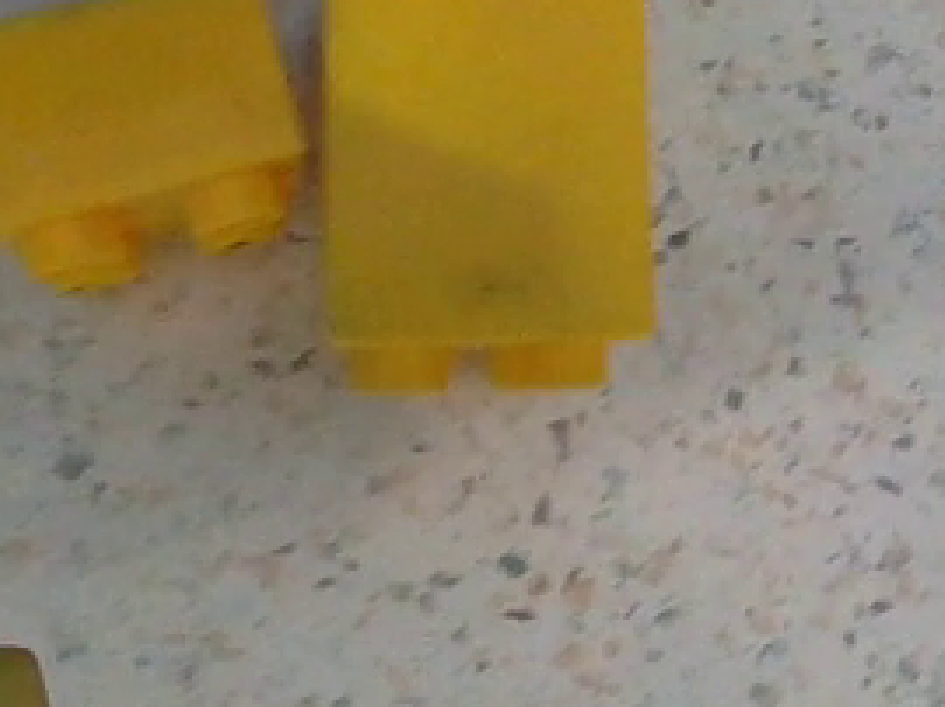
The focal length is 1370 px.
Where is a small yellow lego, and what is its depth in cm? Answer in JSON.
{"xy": [124, 120], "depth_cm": 12.6}
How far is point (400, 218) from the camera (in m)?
0.128
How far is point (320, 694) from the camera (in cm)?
15.3
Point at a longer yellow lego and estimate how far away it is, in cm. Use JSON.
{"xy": [488, 162], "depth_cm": 13.1}
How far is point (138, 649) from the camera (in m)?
0.150
